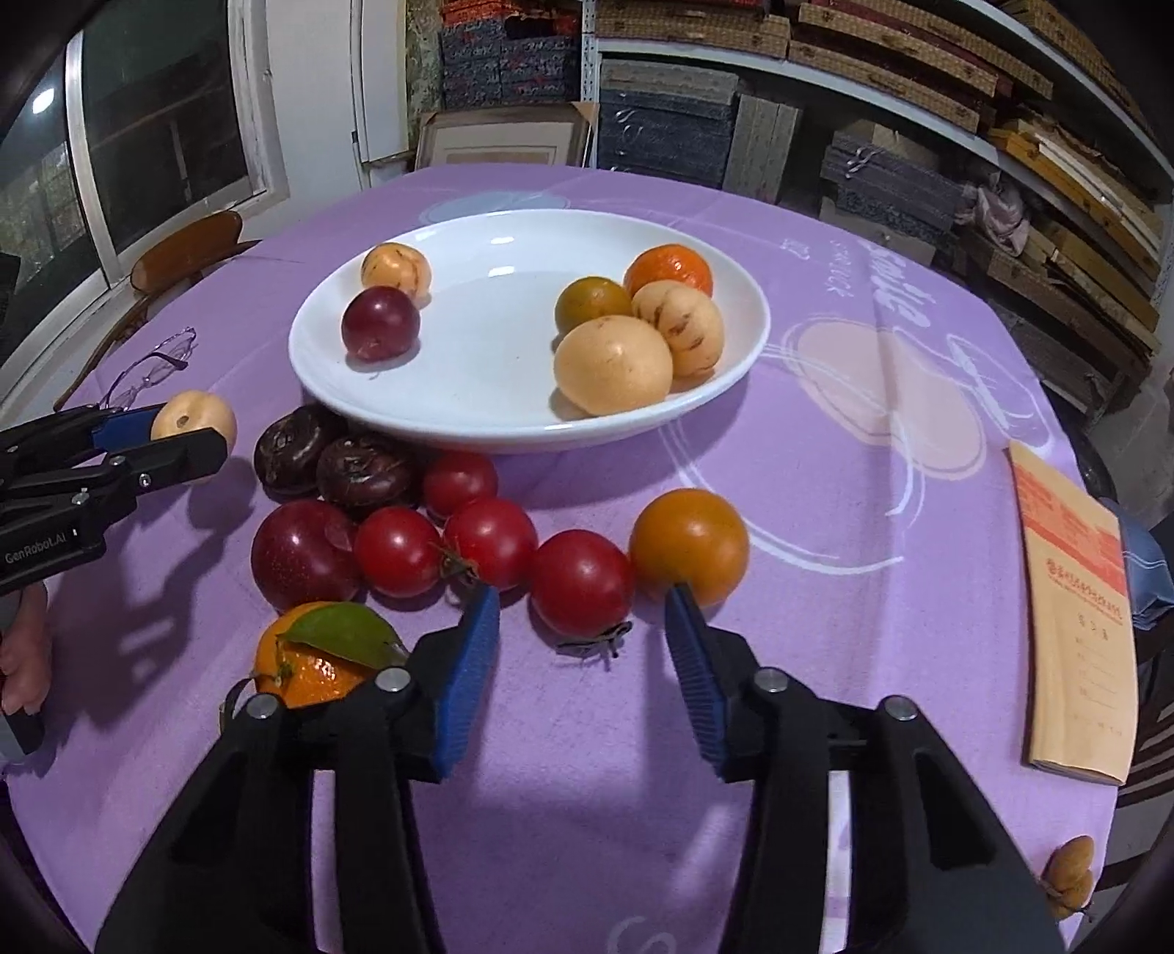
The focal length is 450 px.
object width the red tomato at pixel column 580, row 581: 0.031m
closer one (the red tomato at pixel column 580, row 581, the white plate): the red tomato
